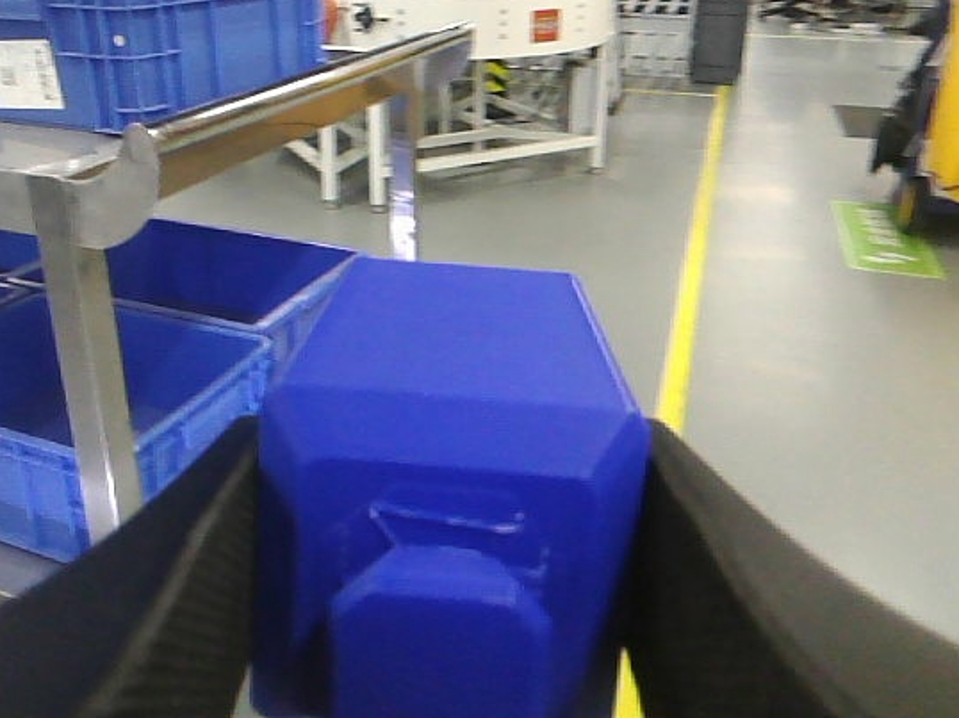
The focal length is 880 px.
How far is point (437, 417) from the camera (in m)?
0.100
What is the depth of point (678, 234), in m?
3.296
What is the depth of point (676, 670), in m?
0.092
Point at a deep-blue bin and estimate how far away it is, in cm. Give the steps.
Position in the image: (455, 442)
Edge pixels: (265, 487), (639, 498)
Span in pixels = sqrt((639 - 265)^2 + (498 - 487)^2) = 374 px
Physical span ≈ 4.4 cm
Depth = focal length * physical span / span in pixels = 880 * 4.4 / 374 = 10.4 cm
